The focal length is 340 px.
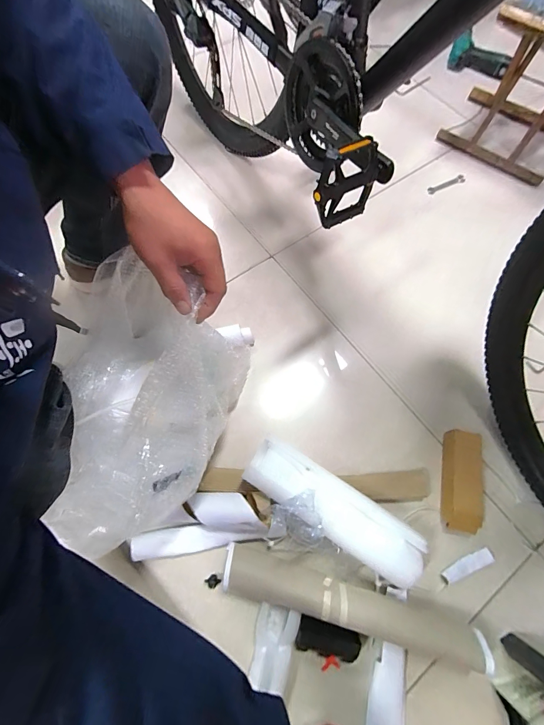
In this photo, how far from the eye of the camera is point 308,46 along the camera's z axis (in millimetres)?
478

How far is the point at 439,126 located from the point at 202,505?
1.137 m

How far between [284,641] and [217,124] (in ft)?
3.693

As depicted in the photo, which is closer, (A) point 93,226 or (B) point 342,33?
(B) point 342,33

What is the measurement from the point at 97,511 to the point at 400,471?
0.498 m

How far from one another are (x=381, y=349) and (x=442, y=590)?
437 mm

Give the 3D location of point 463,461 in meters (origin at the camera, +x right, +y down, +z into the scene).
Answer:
(0.344, 0.178, 0.604)

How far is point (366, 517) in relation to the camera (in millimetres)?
529

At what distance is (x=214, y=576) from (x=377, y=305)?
62.7 cm

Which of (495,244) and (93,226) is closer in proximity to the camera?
(93,226)

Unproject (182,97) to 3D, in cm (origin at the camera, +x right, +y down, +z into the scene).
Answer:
(-25.5, -75.2, 95.5)

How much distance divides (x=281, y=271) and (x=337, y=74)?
0.377 m

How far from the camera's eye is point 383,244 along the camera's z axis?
0.835m

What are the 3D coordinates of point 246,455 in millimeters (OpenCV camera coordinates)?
(-48, 173, 625)

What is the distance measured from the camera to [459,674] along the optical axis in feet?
1.717

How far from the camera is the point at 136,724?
0.248 m

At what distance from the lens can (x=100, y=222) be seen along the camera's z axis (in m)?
0.561

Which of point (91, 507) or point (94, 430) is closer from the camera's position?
point (91, 507)

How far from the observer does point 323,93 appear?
51.1 cm

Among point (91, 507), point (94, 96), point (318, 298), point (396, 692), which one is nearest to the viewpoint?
point (94, 96)

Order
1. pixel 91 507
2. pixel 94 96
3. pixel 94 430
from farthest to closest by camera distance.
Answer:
1. pixel 94 430
2. pixel 91 507
3. pixel 94 96

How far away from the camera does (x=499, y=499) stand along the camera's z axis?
61.7cm

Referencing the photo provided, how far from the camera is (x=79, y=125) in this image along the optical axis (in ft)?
0.966
